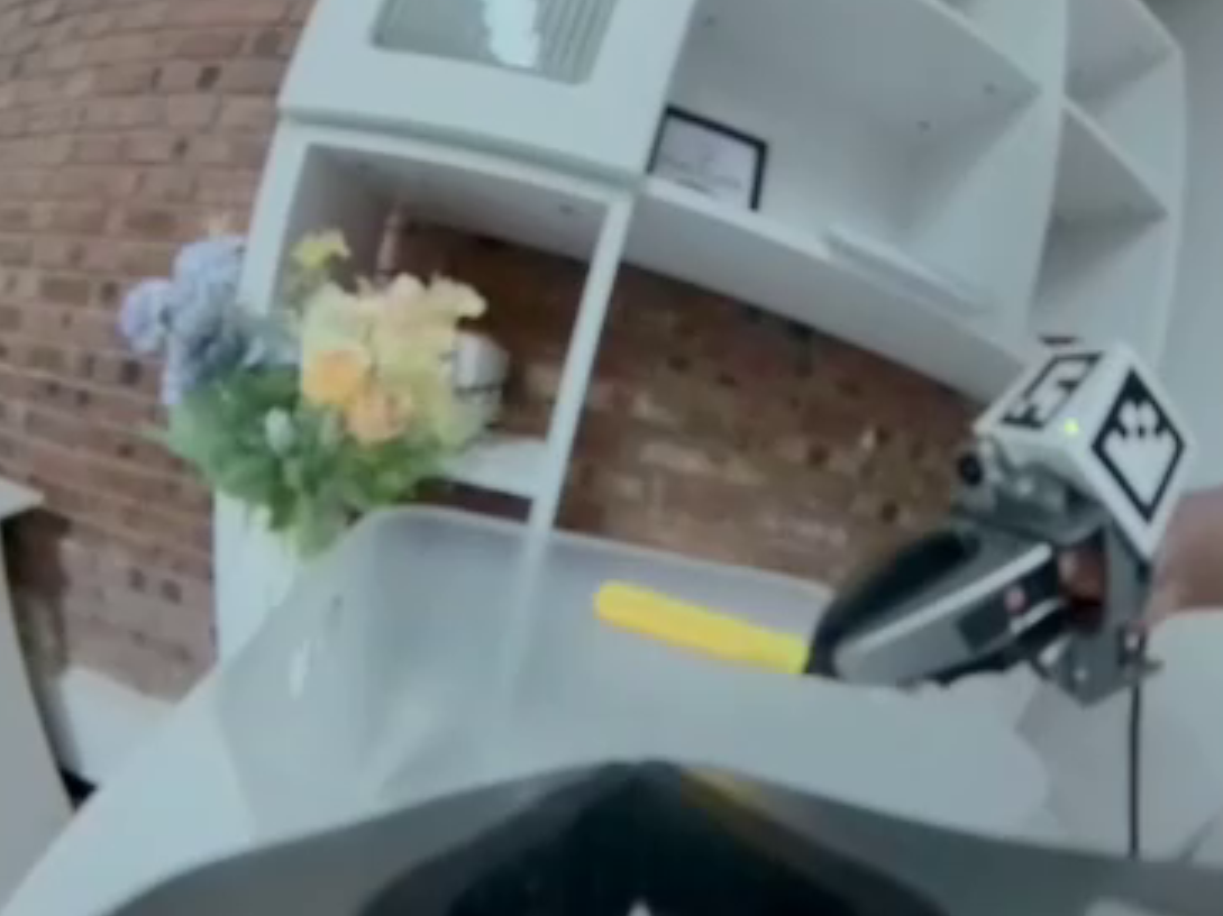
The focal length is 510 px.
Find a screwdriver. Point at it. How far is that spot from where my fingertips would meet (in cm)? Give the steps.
Where the fingertips would meet: at (666, 746), depth ~ 11.0 cm
Screwdriver: at (702, 628), depth ~ 21.7 cm
Ahead = object depth - fingertip depth = 21.7 - 11.0 = 10.7 cm
Right of the fingertips ~ 2.3 cm
Down from the fingertips ~ -0.3 cm
Distance = sqrt(ahead**2 + right**2 + down**2) = sqrt(10.7**2 + 2.3**2 + (-0.3)**2) = 10.9 cm
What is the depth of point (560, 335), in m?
0.67
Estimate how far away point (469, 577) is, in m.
0.35
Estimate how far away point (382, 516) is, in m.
0.30
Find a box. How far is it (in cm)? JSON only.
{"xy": [355, 628], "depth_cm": 28.8}
